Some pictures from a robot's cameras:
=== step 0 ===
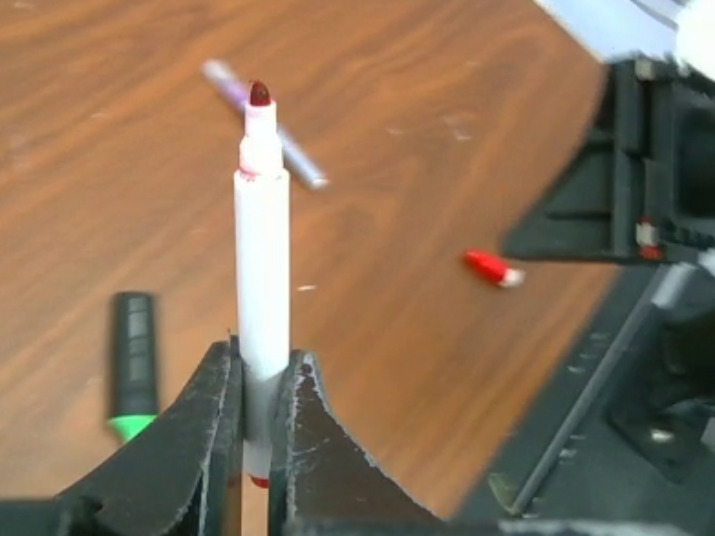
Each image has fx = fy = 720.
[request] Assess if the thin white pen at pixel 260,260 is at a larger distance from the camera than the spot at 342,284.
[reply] Nope.
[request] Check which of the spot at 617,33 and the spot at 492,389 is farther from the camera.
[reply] My answer is the spot at 617,33.
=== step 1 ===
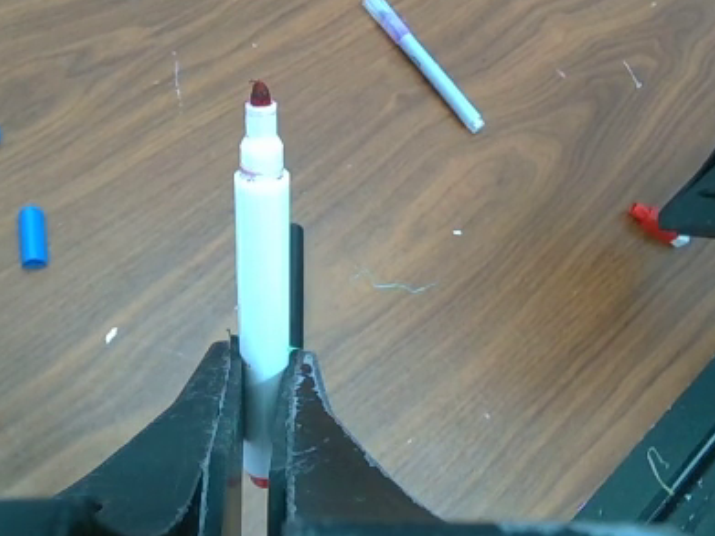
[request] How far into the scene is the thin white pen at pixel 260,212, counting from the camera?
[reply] Approximately 115 mm.
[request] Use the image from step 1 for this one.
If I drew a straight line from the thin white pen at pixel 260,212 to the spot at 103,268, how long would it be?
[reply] That's roughly 280 mm.
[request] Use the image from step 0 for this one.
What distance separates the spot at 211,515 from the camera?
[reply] I'd estimate 73 mm.
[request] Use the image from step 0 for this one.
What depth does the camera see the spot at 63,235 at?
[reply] Maybe 404 mm.
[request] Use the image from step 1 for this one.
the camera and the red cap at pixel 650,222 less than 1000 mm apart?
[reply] Yep.
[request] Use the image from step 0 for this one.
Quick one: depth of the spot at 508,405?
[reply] It's roughly 495 mm from the lens.
